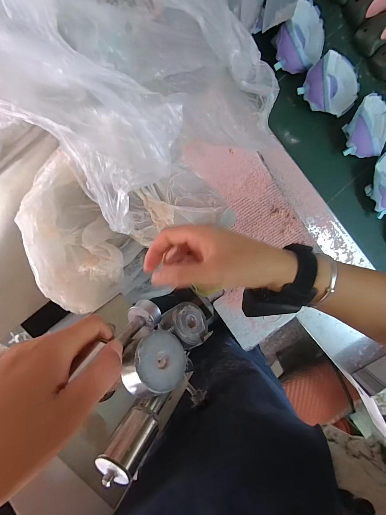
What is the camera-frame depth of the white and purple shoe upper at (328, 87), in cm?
53.8
